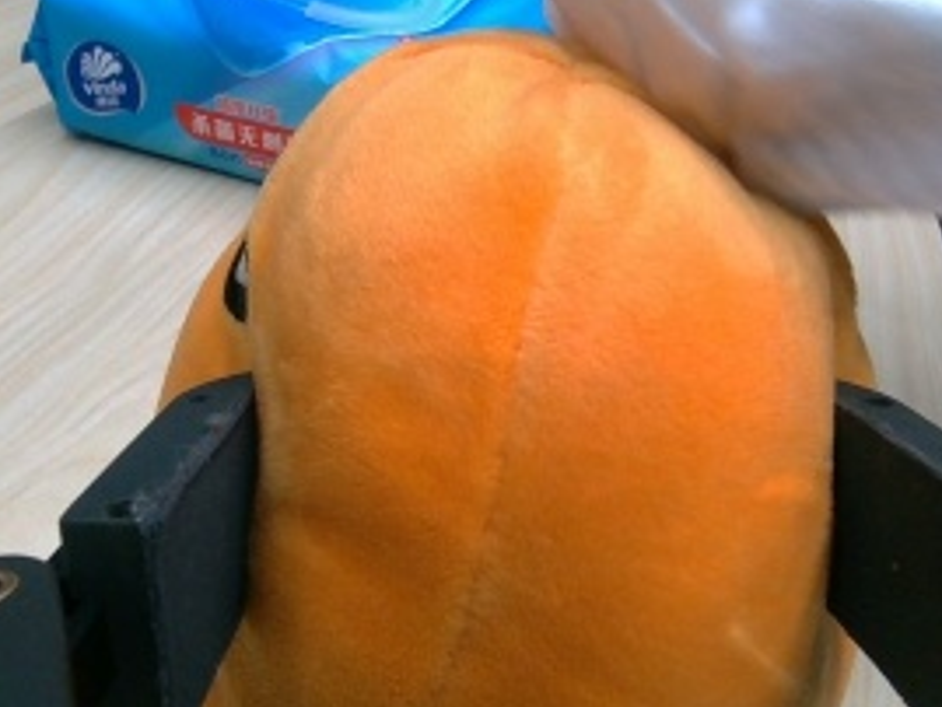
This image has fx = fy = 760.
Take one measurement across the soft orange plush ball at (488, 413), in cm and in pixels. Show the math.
Physical span ~ 6.1 cm
Edges: (260, 413), (831, 413)
Span in the image = 831 - 260 = 571 px
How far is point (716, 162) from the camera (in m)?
0.079
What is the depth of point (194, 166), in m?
0.311
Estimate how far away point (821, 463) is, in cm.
8.1
